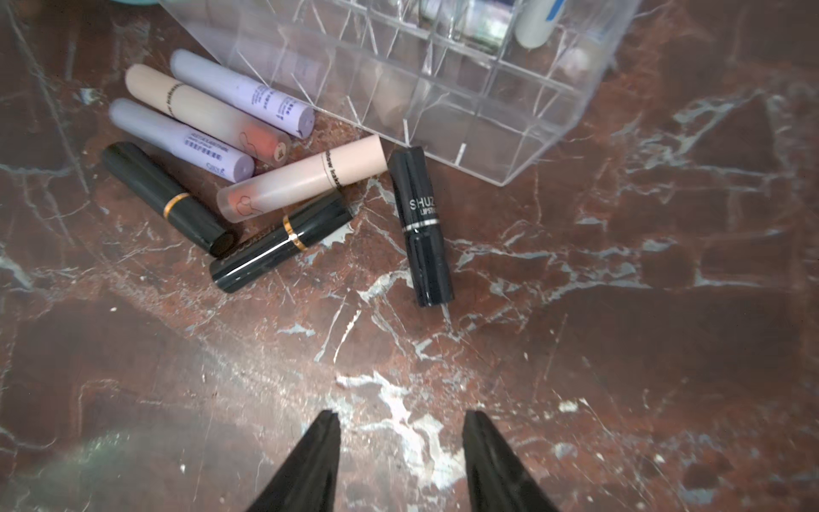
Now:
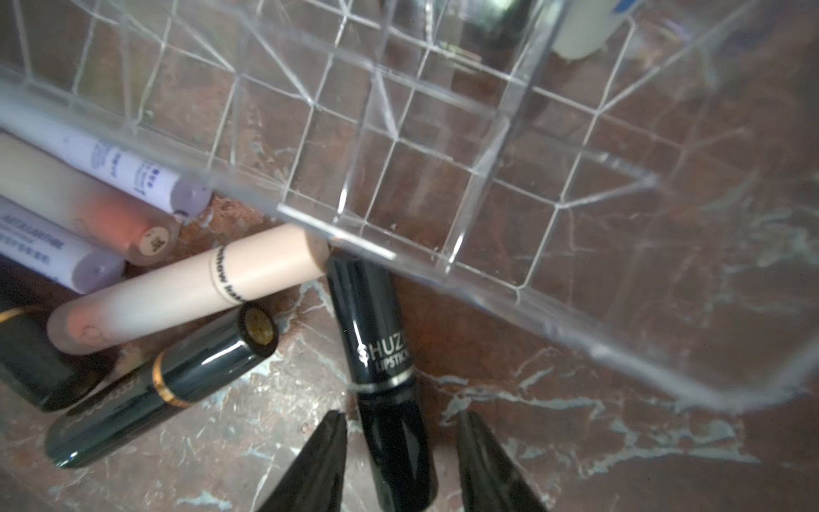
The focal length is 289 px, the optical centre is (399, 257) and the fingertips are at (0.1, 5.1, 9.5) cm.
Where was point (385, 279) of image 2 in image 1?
[425, 164]
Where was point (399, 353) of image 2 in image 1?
[432, 207]
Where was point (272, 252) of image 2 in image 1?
[361, 151]
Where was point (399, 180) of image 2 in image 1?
[428, 123]
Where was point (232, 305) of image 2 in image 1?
[331, 186]
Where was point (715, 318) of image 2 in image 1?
[621, 200]
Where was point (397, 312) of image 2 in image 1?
[431, 186]
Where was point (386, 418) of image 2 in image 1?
[424, 243]
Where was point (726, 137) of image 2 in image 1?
[622, 94]
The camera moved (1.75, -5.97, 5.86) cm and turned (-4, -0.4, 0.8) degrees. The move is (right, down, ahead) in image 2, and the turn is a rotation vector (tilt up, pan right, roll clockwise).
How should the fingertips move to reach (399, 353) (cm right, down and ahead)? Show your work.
In image 1: (432, 207)
Lens distortion: small
Corrected for the turn = (432, 207) rotated by (4, 0.4, -0.8) degrees = (434, 185)
Parallax in y = 185 - 353 = -168 px
Pixels from centre = 185 - 257 = -72 px
Depth = (focal length * move down - pixels from centre * move ahead) / parallax = (289 * (-5.97) - (-72) * 5.86) / (-168) = (-1725.33 - (-421.92)) / (-168) = -1303.41 / (-168) = 7.8 cm
Right of the camera: about 0.0 cm
Down from the camera: about 2.4 cm
Offset = (right, down, depth) - fingertips = (0.0, 2.4, 7.8) - (0.1, 5.1, 9.5) = (-0.1, -2.7, -1.7) cm
Between the fingers? no
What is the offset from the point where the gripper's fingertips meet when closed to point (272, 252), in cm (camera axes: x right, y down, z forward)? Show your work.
In image 1: (361, 151)
Lens distortion: small, but non-square pixels can throw off triangulation
Estimated depth: about 8.7 cm
Right of the camera = (x - centre x) * depth / focal length = (272 - 399) * 8.7 / 289 = -3.8 cm
Down from the camera = (y - centre y) * depth / focal length = (252 - 257) * 8.7 / 289 = -0.2 cm
Offset = (right, down, depth) - fingertips = (-3.8, -0.2, 8.7) - (0.1, 5.1, 9.5) = (-3.9, -5.3, -0.8) cm
Between the fingers? no
